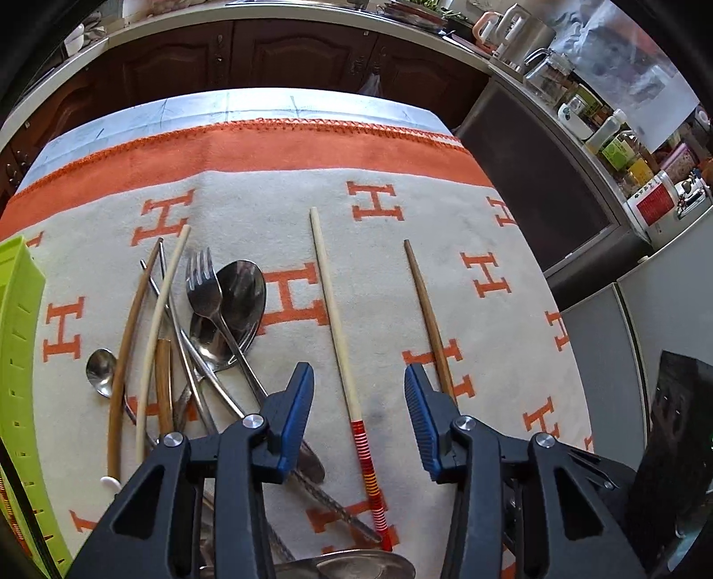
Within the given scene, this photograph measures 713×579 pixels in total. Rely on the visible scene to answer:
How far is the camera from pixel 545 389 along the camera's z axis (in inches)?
7.64

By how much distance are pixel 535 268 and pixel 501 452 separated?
0.264 meters

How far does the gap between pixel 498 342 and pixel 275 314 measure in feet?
0.560

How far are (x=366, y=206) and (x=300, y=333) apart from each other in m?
0.121

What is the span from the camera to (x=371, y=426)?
147mm

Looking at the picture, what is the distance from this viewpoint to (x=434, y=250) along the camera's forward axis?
0.217 metres

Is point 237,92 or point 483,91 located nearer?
point 237,92

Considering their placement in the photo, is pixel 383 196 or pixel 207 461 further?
pixel 383 196

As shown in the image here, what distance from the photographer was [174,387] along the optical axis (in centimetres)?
12.3

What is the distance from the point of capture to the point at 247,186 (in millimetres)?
192

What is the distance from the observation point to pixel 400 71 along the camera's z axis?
558 mm

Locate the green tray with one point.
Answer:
[18, 311]

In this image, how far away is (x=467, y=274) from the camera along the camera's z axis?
8.58 inches

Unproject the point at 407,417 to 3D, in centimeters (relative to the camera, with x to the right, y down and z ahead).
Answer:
(3.2, 7.1, 15.5)

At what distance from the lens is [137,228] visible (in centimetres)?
15.1

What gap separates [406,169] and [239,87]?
0.605m

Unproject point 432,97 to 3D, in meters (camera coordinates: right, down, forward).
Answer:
(0.240, -0.633, 0.649)

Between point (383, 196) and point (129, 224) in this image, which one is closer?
point (129, 224)
